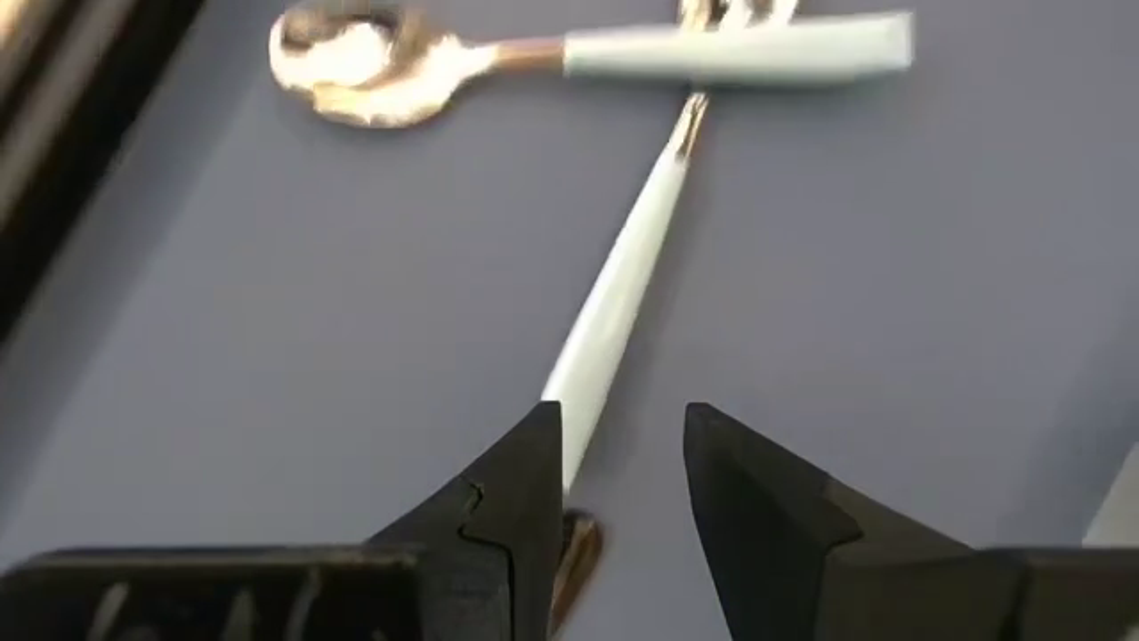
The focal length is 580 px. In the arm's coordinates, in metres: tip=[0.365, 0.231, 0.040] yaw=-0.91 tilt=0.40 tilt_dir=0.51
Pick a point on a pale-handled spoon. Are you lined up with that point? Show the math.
Pale-handled spoon: pixel (613, 292)
Spot straight below the gripper: (605, 408)
Gap right in the image ≈ 0.001 m
Gap up in the image ≈ 0.029 m
Image right, in the arm's axes = (cos(yaw), sin(yaw)) = (cos(-0.91), sin(-0.91)) = (0.614, -0.790)
Image up, in the arm's axes = (-sin(yaw), cos(yaw)) = (0.790, 0.614)
Move = gap right * image right + gap up * image up = 0.001 * (0.614, -0.790) + 0.029 * (0.790, 0.614) = (0.024, 0.017) m
Goal = tip + move = (0.365, 0.231) + (0.024, 0.017) = (0.389, 0.248) m
Distance to move = sqrt(0.024^2 + 0.017^2) = 0.029 m
Lined up (within 0.02 m)? 0.029 >= 0.02, so no
